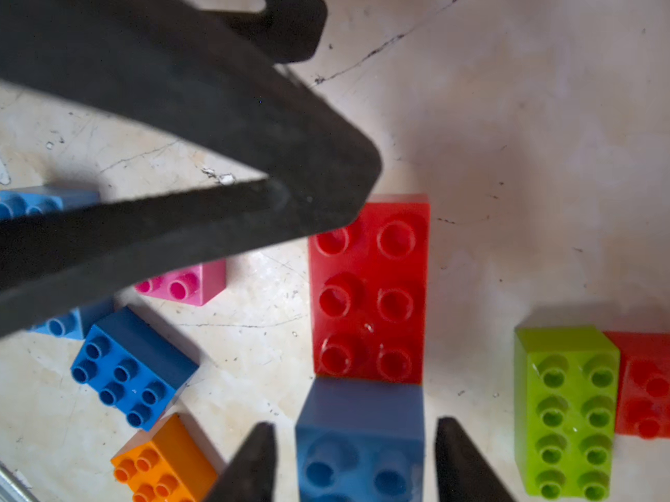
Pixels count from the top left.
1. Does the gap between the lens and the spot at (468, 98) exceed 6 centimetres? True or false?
True.
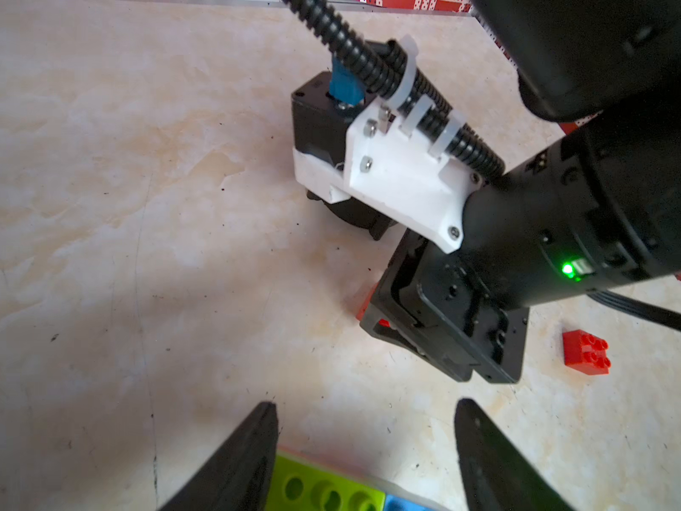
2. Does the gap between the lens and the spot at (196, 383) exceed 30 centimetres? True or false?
False.
